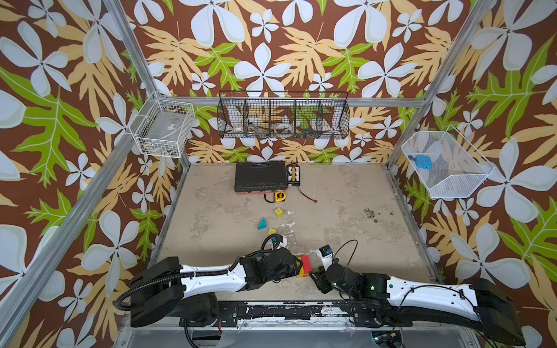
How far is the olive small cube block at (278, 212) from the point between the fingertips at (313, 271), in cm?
30.3
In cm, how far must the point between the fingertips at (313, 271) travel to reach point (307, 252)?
10.7
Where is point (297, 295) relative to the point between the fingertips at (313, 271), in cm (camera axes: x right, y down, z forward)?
-6.1, 9.2, -0.5
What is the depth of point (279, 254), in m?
0.617
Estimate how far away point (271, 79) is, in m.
0.880
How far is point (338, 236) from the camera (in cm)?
95.0
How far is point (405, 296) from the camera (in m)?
0.529
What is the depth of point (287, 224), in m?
0.990
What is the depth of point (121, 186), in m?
0.743
